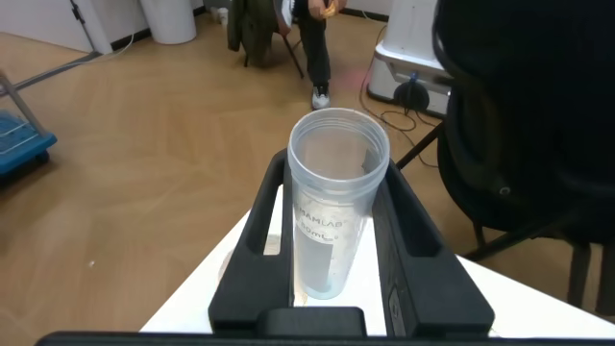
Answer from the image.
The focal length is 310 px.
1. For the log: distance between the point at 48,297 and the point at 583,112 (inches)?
58.1 in
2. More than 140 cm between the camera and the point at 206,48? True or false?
True
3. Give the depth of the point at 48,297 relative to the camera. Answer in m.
1.016 m or so.
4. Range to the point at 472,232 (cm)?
Roughly 123.3 cm.
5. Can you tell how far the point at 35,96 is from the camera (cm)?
Depth: 189.8 cm.
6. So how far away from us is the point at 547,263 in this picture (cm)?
Roughly 114.0 cm from the viewpoint.
